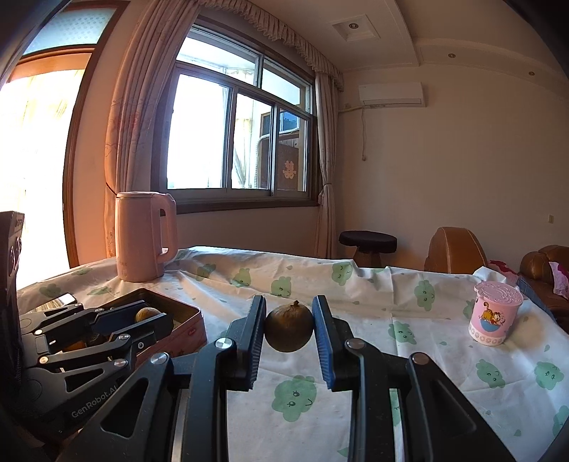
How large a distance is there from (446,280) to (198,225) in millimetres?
1365

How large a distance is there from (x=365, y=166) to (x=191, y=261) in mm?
2376

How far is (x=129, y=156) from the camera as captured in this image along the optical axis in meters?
0.808

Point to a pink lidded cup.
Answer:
[494, 313]

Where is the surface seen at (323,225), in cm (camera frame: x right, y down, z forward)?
(41.1, -21.4, 241.8)

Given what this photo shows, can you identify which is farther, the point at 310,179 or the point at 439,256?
the point at 310,179

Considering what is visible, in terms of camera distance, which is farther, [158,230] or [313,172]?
[313,172]

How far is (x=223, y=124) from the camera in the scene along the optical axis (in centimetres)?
145.1

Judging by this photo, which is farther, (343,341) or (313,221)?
(313,221)

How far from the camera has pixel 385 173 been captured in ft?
7.258

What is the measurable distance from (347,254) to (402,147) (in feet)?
4.594

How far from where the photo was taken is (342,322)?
9.6 centimetres

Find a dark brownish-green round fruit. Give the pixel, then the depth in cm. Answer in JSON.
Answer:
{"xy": [289, 326], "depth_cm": 10.4}

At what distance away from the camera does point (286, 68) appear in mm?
1727

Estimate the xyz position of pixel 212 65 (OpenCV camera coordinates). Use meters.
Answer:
(-0.595, -1.424, 1.222)

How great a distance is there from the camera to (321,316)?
9.9 centimetres

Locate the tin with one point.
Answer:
(185,320)

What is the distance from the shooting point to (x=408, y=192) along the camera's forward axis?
2.085 metres

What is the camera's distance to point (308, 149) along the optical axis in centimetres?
226.3

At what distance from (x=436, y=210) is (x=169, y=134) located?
2489 mm
